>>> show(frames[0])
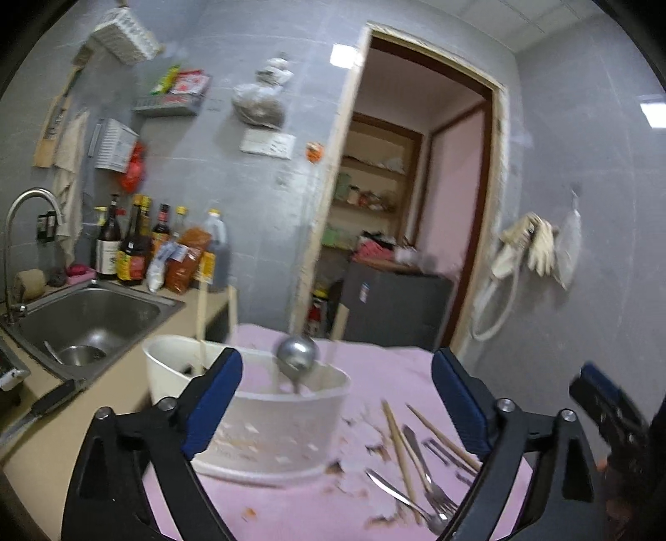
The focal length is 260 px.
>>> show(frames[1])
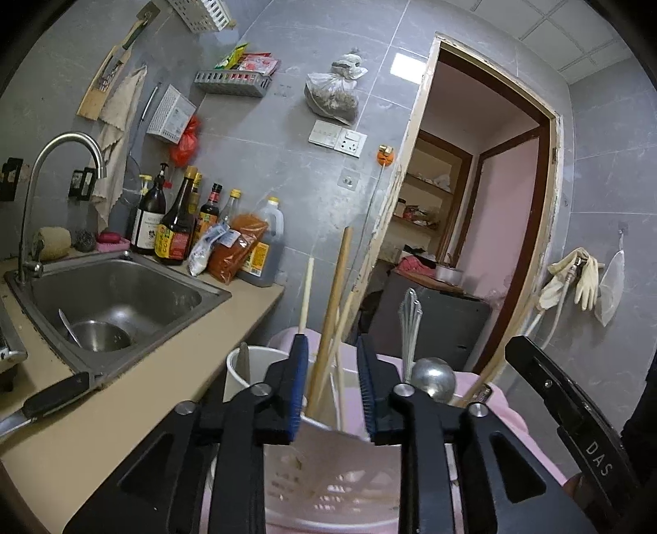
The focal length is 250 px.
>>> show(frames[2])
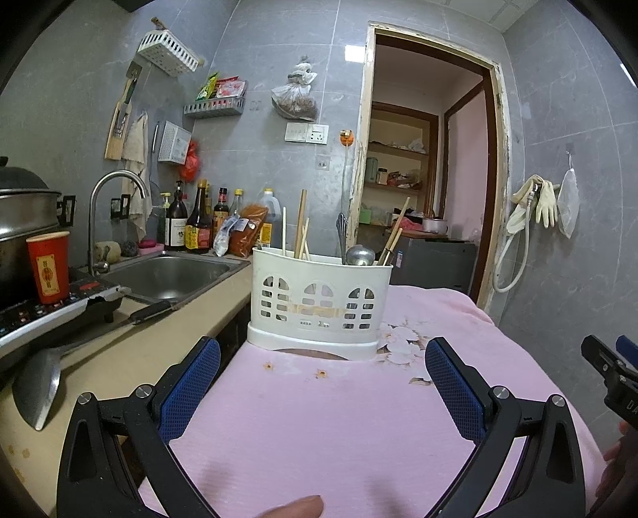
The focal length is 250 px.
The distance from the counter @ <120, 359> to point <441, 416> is 36.9 centimeters.
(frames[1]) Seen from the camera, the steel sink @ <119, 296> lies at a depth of 47.9 centimeters.
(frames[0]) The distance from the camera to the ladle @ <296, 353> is 23.9 centimeters.
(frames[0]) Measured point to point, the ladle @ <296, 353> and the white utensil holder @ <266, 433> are 8.5 centimeters apart.
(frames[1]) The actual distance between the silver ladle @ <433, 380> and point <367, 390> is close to 11.9 centimeters.
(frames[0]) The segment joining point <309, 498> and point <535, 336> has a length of 93.8 centimeters.
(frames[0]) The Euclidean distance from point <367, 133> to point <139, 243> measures 206.8 centimeters.
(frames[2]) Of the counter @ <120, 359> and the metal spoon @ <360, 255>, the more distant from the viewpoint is the metal spoon.
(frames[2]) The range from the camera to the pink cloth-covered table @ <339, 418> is 20.1 centimeters.
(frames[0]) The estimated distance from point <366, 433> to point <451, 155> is 184.3 centimeters.
